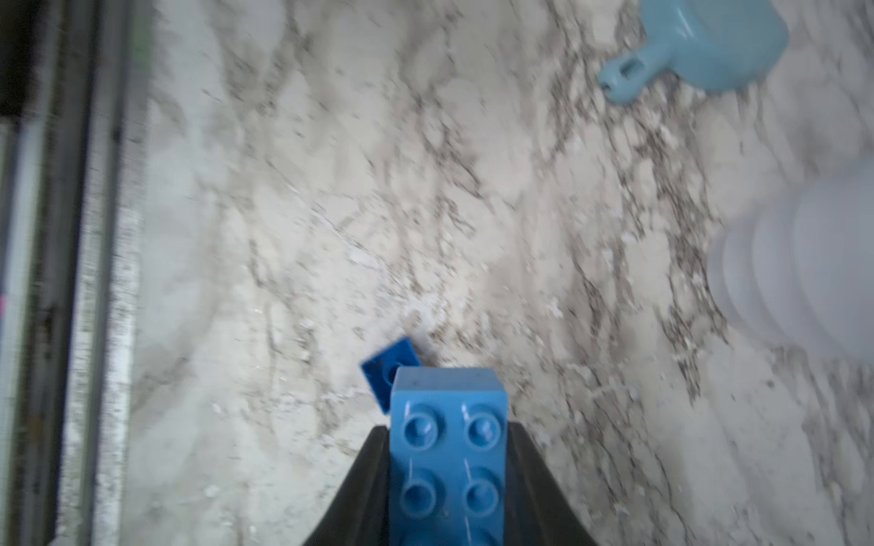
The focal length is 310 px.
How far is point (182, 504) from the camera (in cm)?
17.4
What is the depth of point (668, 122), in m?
0.265
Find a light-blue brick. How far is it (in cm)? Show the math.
Pixel: (447, 440)
Edge pixels: (391, 456), (505, 458)
Apparent span = sqrt((505 - 391)^2 + (458 - 456)^2) = 114 px
True span: about 3.0 cm
Distance from the camera = focal length * true span / apparent span = 310 * 3.0 / 114 = 8.2 cm
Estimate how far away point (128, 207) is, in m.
0.210
